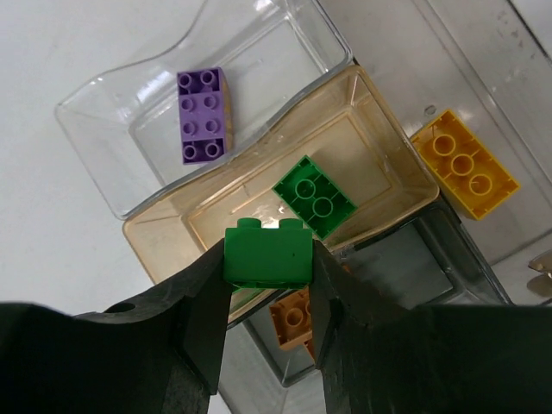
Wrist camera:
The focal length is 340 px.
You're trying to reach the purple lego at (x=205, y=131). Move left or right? left
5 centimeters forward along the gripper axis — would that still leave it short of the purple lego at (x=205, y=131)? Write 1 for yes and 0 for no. 1
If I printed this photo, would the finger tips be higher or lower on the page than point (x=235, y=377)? higher
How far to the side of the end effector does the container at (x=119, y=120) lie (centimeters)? 12 centimeters to the left
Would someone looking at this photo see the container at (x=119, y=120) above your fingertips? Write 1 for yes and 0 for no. 1
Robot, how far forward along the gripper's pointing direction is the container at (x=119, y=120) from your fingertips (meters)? 0.14 meters
